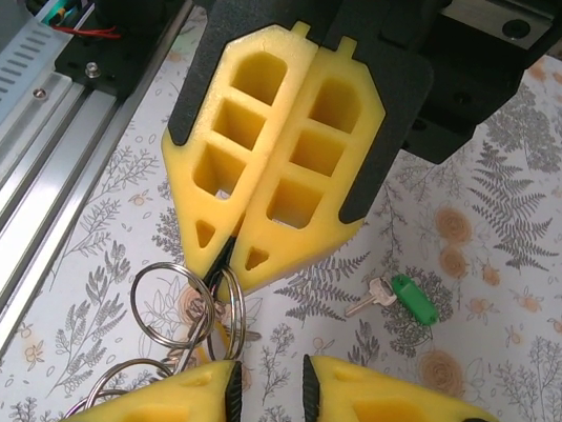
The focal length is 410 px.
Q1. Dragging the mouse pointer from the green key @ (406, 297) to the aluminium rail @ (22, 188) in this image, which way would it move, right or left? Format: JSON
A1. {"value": "left"}

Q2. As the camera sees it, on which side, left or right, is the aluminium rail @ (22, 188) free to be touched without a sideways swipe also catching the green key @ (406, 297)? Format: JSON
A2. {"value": "left"}

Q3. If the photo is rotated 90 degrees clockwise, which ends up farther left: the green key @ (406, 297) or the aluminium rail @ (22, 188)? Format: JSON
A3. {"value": "the green key"}

